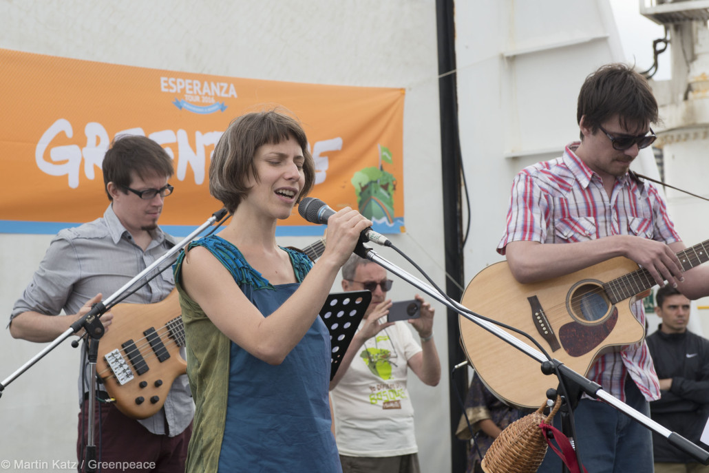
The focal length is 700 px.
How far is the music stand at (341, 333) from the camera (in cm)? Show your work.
Endpoints: (370, 293), (329, 378)
Actual size ≈ 29.4 cm
Size in pixels = sqrt((370 - 329)^2 + (378 - 293)^2) = 94 px
Distance from the camera = focal length * actual size / size in pixels = 700 * 29.4 / 94 = 218.9 cm
